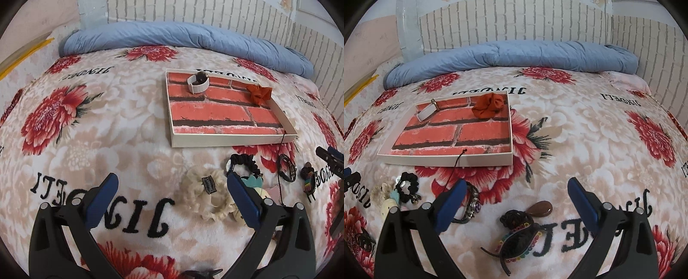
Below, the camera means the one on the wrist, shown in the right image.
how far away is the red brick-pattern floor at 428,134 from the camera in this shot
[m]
0.276 metres
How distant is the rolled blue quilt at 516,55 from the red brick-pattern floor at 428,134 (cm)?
62.5 centimetres
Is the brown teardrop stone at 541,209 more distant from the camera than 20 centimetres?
No
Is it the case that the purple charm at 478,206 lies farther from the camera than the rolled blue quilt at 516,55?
No
